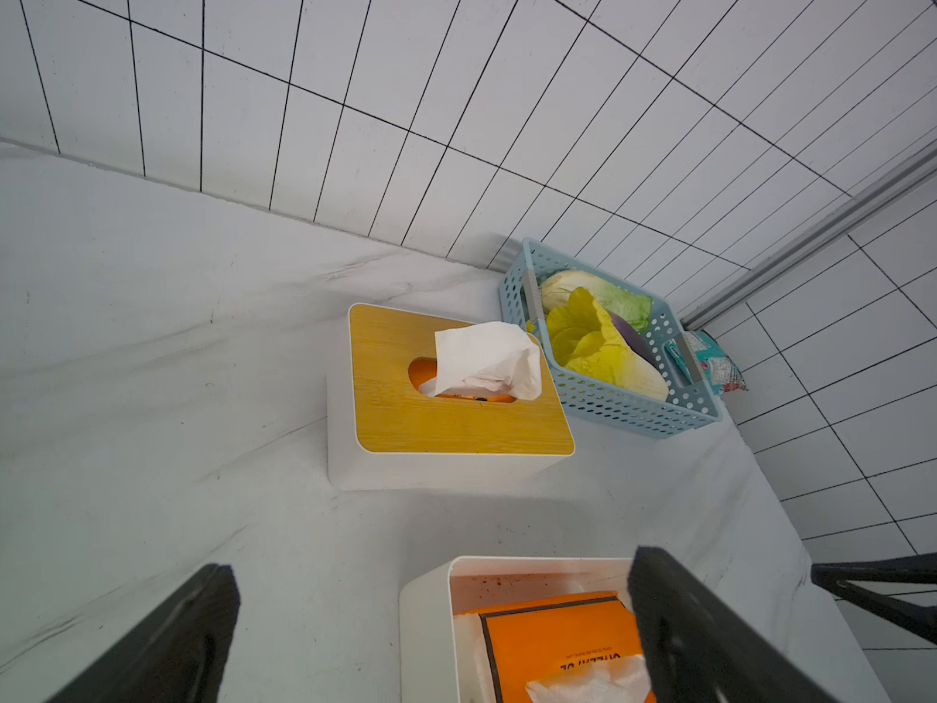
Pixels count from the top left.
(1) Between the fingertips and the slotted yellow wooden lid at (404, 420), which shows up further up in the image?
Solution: the slotted yellow wooden lid at (404, 420)
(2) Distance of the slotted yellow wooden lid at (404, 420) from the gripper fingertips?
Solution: around 20.5 centimetres
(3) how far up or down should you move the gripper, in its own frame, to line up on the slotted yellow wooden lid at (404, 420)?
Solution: down 9.0 centimetres
